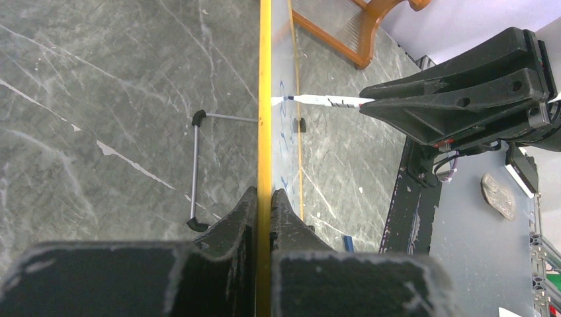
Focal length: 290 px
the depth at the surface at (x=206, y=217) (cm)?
34.9
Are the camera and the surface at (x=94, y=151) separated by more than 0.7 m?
No
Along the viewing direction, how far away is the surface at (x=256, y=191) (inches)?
5.4
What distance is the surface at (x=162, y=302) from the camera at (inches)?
1.2
